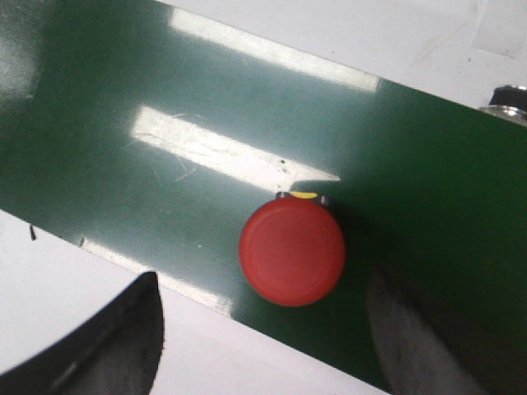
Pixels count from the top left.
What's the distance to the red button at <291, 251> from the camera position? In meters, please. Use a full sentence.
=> The camera is separated from the red button at <291, 251> by 0.151 meters.
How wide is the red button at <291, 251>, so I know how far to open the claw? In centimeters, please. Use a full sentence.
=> The width across the red button at <291, 251> works out to 4.0 centimeters.
